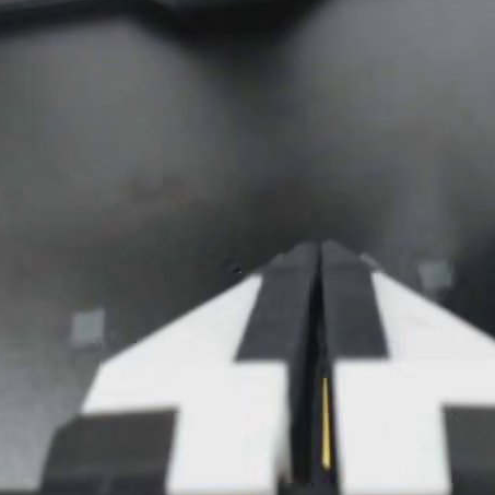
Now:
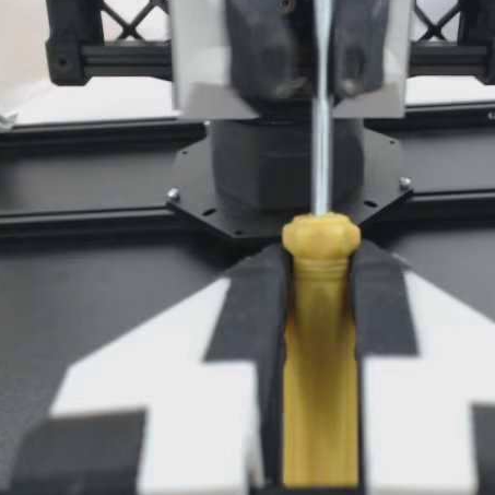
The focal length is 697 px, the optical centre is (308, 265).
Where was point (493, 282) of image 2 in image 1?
[413, 20]
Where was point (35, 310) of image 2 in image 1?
[13, 87]
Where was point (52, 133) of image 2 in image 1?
out of view
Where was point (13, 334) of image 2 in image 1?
[0, 109]
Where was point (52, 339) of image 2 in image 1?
[35, 109]
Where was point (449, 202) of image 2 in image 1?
out of view
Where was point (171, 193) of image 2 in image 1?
out of view
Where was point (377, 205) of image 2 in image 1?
out of view
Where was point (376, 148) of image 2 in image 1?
out of view
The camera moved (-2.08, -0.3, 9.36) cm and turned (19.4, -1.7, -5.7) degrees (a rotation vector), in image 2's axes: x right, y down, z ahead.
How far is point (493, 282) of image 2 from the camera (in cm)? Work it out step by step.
In image 1: (413, 20)
Lens distortion: small
Without the rotation = (413, 20) rotated by (-19.4, 1.7, 5.7) degrees = (439, 276)
Shift in x = 439 − 493 = -54 px
Pixels from centre = 439 − 308 = 131 px
Depth = (focal length × move right − pixels from centre × move ahead) ÷ shift = (697 × (-2.08) − 131 × 9.36) ÷ (-54) = (-1449.76 − 1226.16) ÷ (-54) = -2675.92 ÷ (-54) = 49.6 cm
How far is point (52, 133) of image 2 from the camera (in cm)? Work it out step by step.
In image 1: out of view, so can't triangulate
Estimated depth ≈ 70.6 cm
